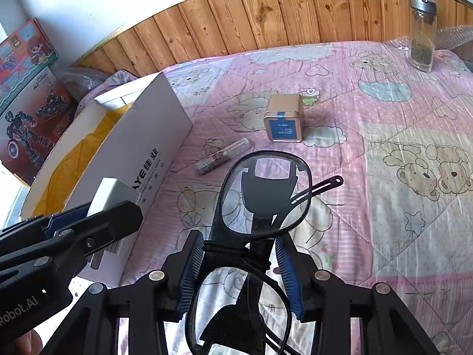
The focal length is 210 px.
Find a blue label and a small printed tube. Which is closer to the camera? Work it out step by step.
Blue label: pixel (284, 118), depth ≈ 25.2 cm
Small printed tube: pixel (224, 156), depth ≈ 29.1 cm
Comparison: 25.2 < 29.1
Closer: blue label
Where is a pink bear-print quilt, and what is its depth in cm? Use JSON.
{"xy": [410, 172], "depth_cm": 19.6}
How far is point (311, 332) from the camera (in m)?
0.14
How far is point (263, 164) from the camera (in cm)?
13.6
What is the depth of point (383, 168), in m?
0.21
